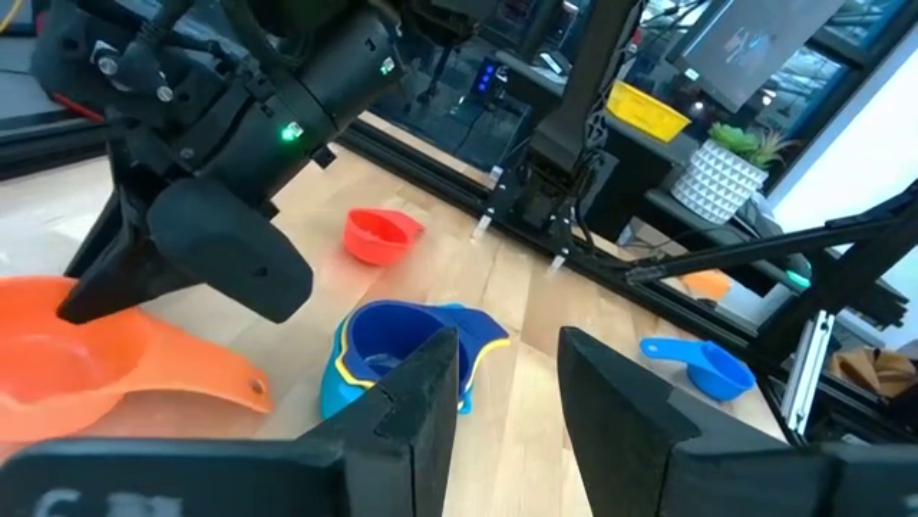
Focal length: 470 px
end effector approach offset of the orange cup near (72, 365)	9.1 centimeters.
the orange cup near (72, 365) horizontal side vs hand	Left.
